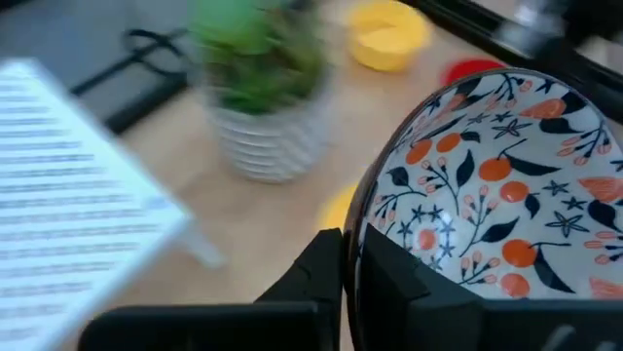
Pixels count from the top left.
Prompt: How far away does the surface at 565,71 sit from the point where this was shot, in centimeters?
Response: About 46.3 centimetres

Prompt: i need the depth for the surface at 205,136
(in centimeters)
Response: About 39.8 centimetres

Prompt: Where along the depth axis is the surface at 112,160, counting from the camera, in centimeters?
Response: About 22.3 centimetres

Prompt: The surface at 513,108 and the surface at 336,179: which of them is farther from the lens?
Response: The surface at 336,179

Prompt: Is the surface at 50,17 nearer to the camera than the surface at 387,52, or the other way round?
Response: The surface at 387,52

